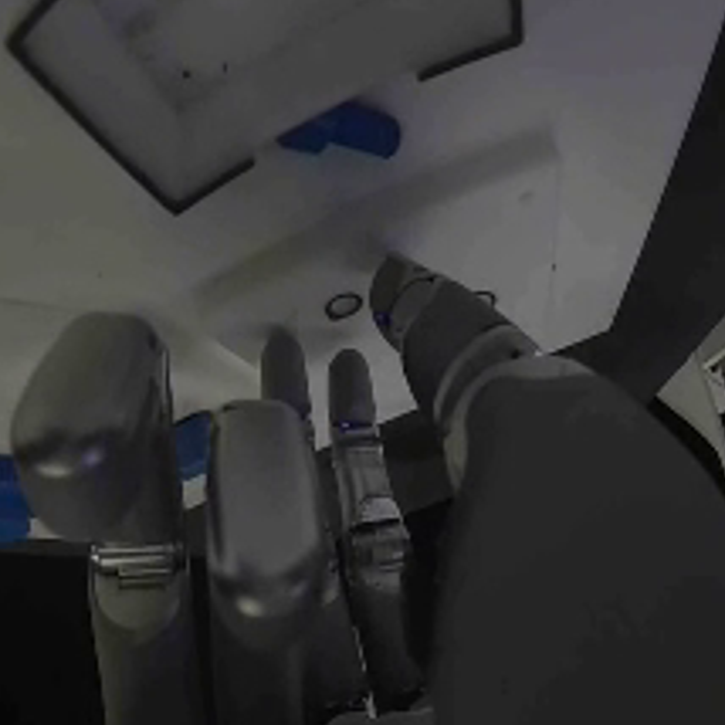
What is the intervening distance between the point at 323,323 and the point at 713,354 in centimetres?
169.3

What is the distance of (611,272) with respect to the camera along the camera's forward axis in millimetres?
187

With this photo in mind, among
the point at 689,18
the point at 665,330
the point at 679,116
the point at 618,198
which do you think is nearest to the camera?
the point at 689,18

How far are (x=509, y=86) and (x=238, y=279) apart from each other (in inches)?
3.30

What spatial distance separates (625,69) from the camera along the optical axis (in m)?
0.096

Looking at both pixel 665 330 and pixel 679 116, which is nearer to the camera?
pixel 679 116

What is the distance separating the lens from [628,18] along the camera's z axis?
0.274ft

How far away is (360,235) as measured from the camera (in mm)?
129

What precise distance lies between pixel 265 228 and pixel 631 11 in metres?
0.099

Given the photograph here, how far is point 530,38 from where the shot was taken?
8.8 cm

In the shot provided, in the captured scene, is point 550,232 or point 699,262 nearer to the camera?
point 550,232

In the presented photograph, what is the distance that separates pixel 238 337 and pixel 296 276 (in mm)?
31

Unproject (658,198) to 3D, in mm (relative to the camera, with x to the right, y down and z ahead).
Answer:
(109, -54, 145)

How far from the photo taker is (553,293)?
0.189m

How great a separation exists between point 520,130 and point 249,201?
70 millimetres

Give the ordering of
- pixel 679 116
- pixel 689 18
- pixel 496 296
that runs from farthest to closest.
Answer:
1. pixel 496 296
2. pixel 679 116
3. pixel 689 18

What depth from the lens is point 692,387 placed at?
131.9 centimetres

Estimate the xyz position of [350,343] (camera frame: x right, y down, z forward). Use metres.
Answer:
(-0.004, -0.006, 0.174)

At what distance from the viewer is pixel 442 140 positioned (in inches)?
4.25

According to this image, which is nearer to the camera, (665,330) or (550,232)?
(550,232)

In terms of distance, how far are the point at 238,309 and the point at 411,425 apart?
0.605 feet

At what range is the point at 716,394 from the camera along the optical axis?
141.2 centimetres

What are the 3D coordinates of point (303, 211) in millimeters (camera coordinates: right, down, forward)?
(-16, -31, 118)
